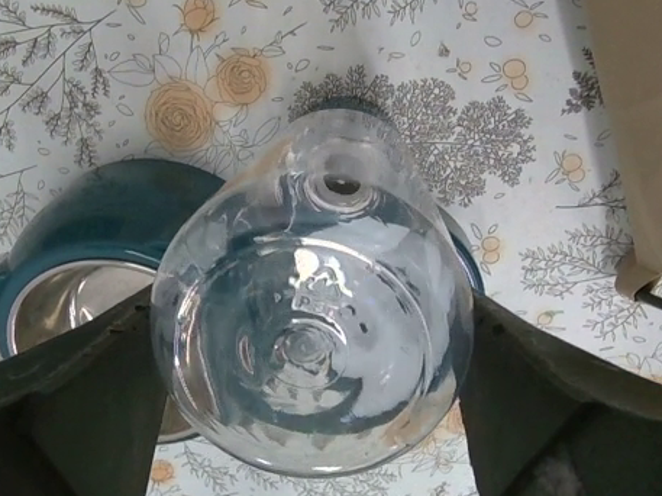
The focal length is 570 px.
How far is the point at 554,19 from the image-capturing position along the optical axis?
27.5 cm

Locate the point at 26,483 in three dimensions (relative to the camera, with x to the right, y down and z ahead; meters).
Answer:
(-0.039, 0.030, 0.072)

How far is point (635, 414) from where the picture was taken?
0.214 ft

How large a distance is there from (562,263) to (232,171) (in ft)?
0.64

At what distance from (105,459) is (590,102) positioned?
0.920 feet

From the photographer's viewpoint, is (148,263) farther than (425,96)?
No

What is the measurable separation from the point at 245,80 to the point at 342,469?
225 millimetres

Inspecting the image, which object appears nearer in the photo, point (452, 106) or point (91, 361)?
point (91, 361)

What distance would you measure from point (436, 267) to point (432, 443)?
28.7cm

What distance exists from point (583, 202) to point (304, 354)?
0.24 metres

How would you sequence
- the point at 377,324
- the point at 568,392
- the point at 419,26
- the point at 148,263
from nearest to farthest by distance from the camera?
the point at 568,392 → the point at 377,324 → the point at 148,263 → the point at 419,26

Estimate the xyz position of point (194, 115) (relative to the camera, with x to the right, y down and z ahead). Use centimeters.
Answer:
(-7.4, -7.2, 30.4)

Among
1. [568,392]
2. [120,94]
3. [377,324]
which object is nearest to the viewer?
[568,392]

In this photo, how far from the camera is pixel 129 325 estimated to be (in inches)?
4.29

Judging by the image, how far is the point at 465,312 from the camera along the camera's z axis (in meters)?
0.12

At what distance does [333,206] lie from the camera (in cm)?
11.5

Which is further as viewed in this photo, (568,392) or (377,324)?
(377,324)

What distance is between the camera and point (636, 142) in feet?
0.82

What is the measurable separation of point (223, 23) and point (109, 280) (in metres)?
0.15

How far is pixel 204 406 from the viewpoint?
121 millimetres

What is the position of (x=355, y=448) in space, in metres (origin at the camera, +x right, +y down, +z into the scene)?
(0.005, 0.042, 0.120)

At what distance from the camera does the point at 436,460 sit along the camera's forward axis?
379mm

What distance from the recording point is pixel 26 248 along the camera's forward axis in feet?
0.87
